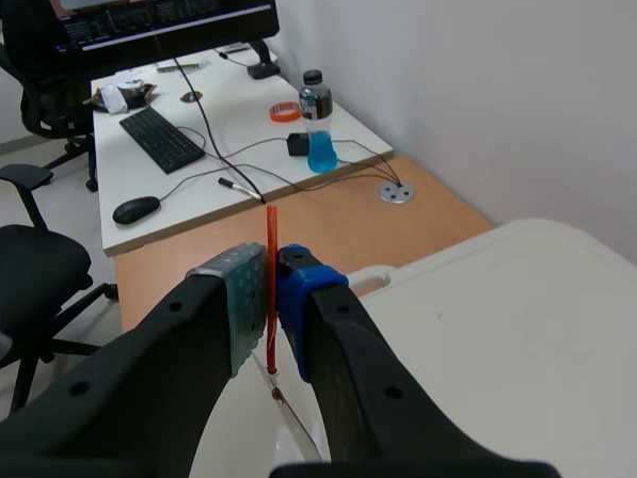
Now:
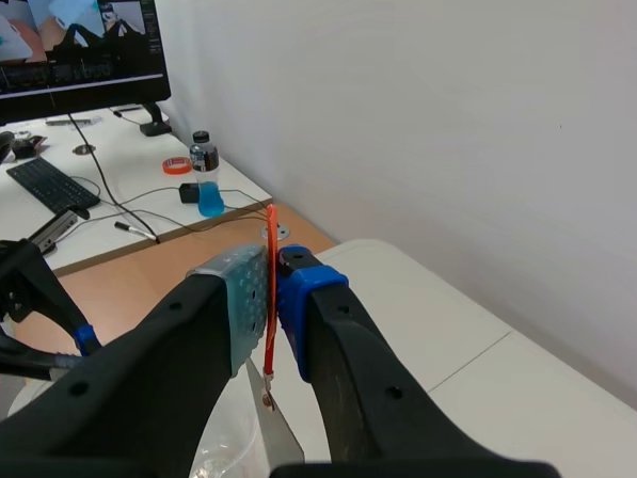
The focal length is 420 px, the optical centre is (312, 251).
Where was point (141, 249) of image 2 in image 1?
[245, 209]
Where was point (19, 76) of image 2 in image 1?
[125, 18]
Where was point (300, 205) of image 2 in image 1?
[428, 160]
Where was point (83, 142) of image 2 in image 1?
[190, 89]
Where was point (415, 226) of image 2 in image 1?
[604, 198]
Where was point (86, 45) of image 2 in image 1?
out of view
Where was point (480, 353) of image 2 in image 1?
out of view
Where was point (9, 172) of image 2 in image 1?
[121, 123]
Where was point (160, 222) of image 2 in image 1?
[266, 178]
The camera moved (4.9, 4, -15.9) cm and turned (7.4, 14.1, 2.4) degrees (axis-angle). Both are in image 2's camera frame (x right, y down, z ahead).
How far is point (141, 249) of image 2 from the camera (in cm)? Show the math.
Same point in image 1: (245, 209)
Lens distortion: small
Corrected for the turn = (245, 209) rotated by (-7.4, -14.1, -2.4) degrees = (132, 268)
Disparity in y = 268 - 249 = 19 px
Pixels from centre = 268 - 251 = 17 px
Depth = (focal length * move down - pixels from centre * move ahead) / disparity = (420 * 4 - 17 * (-15.9)) / 19 = (1680 - (-270.3)) / 19 = 1950.3 / 19 = 102.6 cm
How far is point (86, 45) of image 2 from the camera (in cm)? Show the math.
Same point in image 1: out of view, so can't triangulate
Estimated depth: about 120.3 cm
